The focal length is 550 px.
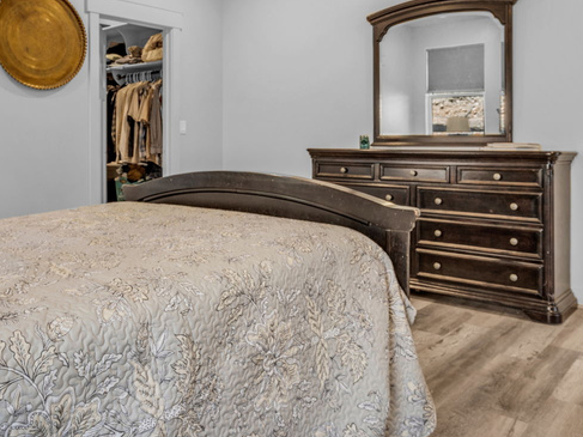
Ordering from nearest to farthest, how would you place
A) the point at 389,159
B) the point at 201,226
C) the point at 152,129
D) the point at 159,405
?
the point at 159,405 < the point at 201,226 < the point at 389,159 < the point at 152,129

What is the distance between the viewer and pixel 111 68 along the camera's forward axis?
221 inches

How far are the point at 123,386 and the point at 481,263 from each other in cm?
283

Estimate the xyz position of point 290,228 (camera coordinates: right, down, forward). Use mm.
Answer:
(-9, 23, 1730)

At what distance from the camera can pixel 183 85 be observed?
4664 millimetres

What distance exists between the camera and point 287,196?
80.5 inches

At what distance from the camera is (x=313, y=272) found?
152cm

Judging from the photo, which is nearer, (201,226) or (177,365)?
(177,365)

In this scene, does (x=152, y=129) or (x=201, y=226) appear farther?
(x=152, y=129)

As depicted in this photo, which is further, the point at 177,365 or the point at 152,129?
the point at 152,129

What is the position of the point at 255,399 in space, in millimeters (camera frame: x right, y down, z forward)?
(-89, 409, 1341)

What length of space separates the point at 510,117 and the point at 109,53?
414 centimetres

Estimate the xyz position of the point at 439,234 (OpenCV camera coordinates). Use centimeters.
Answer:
(91, 8, 359)

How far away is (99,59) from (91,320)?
3.43 m

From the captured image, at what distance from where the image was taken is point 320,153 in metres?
4.02

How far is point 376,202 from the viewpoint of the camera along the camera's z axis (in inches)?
71.6

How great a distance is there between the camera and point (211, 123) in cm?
497

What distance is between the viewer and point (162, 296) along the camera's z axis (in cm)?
114

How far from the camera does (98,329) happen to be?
998mm

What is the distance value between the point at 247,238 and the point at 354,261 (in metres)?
0.33

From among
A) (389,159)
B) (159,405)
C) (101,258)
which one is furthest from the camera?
(389,159)

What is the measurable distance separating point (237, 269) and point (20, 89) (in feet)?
9.66

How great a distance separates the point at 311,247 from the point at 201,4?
12.6 feet
